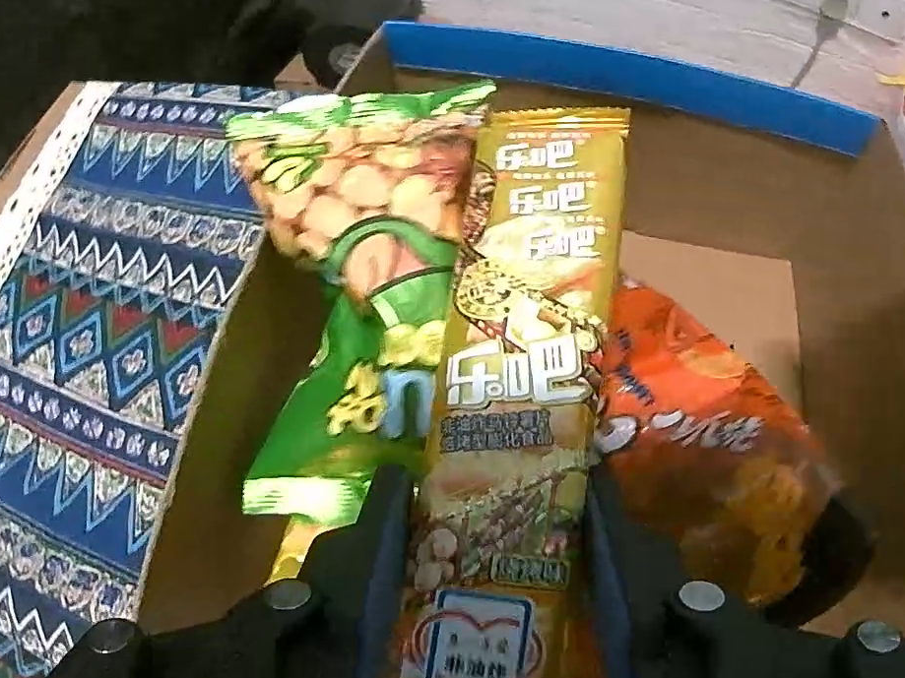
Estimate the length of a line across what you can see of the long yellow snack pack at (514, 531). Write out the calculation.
Physical span ≈ 3.0 cm
Endpoints: (413, 512), (578, 543)
Span in the image = √((578 − 413)² + (543 − 512)²) = 168 px
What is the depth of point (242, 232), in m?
0.311
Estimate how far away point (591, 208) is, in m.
0.141
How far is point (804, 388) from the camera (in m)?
0.270
